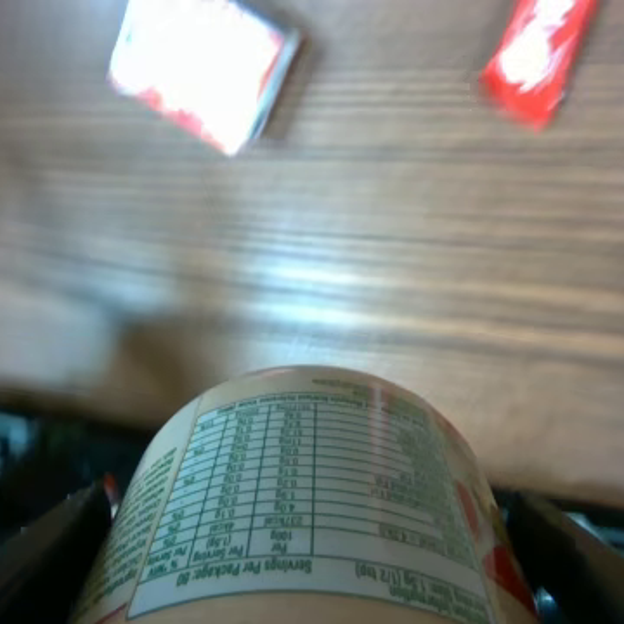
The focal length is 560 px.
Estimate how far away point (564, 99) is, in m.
0.231
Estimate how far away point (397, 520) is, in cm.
6.8
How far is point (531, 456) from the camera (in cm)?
31.3
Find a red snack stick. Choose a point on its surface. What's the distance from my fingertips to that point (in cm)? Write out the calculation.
Where the fingertips would meet: pixel (305, 516), depth ~ 9.5 cm
Red snack stick: pixel (526, 71), depth ~ 22.1 cm
Forward = object depth - fingertip depth = 22.1 - 9.5 = 12.6 cm
Right of the fingertips ~ 8.7 cm
Down from the fingertips ~ -12.9 cm
Total distance = sqrt(forward**2 + right**2 + down**2) = sqrt(12.6**2 + 8.7**2 + (-12.9)**2) = 20.0 cm
